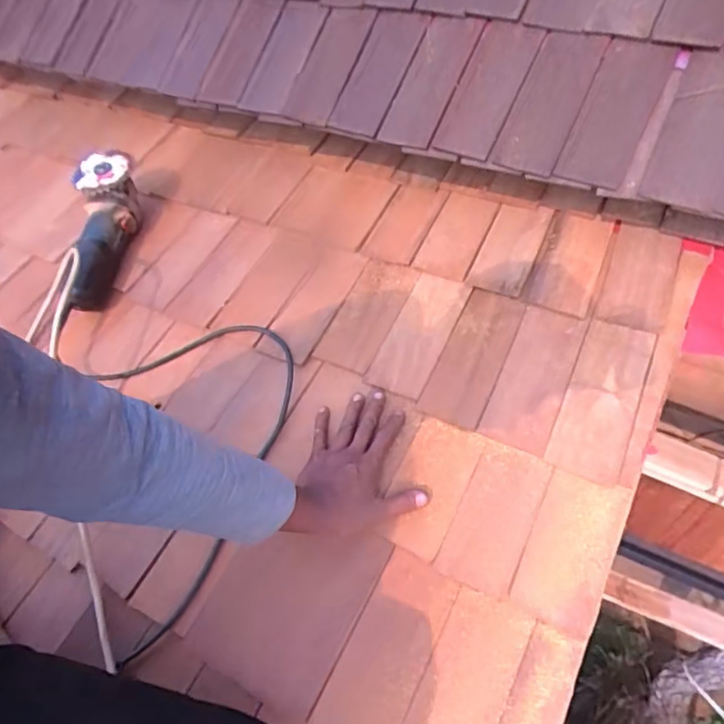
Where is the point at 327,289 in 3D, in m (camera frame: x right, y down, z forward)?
(-0.048, -0.102, 0.777)

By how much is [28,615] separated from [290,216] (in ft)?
2.005

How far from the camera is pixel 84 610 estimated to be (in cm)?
61.1

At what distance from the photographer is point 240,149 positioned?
0.909 m

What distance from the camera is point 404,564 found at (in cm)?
59.6

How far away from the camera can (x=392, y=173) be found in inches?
34.51

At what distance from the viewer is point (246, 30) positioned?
78.0 centimetres

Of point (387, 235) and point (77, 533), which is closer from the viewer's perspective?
point (77, 533)

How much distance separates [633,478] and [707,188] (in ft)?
1.092

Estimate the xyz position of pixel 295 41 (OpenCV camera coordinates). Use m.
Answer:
(-0.087, -0.424, 0.732)

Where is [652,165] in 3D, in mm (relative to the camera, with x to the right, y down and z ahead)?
(342, -231, 650)

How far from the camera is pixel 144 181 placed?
89.3cm

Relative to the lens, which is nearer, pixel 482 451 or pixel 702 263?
pixel 482 451

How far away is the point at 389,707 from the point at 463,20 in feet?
2.606

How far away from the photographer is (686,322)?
0.719 m

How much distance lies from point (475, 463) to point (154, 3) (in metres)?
0.817

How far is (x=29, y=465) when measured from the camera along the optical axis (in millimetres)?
298

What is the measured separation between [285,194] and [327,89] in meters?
0.169

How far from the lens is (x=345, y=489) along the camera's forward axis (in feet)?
2.015

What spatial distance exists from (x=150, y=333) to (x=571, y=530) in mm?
593

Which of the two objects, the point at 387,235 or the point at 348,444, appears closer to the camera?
the point at 348,444

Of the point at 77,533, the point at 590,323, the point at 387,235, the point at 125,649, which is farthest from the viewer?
the point at 387,235

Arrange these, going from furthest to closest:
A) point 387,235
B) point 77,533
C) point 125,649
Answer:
point 387,235, point 77,533, point 125,649
